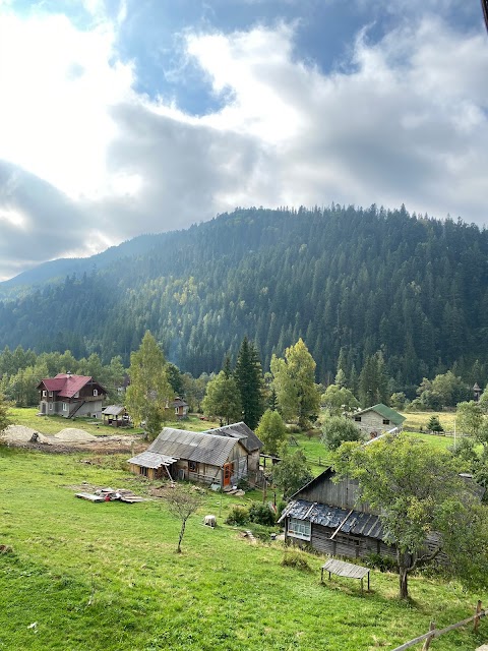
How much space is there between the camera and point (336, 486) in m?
28.5

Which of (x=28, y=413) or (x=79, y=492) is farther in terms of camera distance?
(x=28, y=413)

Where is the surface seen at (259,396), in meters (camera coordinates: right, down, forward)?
(2.64, 11.86, 69.44)

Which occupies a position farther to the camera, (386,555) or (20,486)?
(20,486)

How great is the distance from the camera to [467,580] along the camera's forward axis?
53.1 feet

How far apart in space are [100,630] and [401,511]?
1183cm

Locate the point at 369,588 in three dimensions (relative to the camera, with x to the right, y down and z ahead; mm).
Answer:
(5903, 12355, 19453)

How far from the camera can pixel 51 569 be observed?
16.4 meters

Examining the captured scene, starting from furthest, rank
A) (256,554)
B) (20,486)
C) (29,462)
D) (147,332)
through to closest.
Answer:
(147,332) > (29,462) > (20,486) > (256,554)

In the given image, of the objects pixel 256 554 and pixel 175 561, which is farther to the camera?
pixel 256 554

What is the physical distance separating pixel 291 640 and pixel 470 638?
6916 mm

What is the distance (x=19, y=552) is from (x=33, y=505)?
9.09 m

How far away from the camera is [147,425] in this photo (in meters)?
54.8

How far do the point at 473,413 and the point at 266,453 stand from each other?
27385 mm

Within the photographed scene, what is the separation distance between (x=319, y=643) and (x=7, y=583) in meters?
11.4

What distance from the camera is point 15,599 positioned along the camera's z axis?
14.5 meters

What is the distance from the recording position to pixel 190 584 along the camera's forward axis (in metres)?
16.9

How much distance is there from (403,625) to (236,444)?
96.0 feet

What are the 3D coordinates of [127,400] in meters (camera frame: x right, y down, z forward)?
(-16.12, 10.35, 57.31)

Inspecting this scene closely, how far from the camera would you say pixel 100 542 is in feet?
66.9

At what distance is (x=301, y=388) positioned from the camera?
7475 centimetres

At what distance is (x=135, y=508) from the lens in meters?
29.7

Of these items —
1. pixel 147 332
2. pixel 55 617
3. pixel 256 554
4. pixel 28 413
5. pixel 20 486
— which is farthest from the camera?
pixel 28 413
